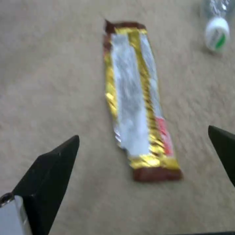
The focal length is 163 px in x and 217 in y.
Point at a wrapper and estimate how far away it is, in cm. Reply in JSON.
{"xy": [137, 106], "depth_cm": 17.5}
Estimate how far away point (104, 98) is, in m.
0.191
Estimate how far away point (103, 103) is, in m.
0.187
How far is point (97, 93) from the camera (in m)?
0.194
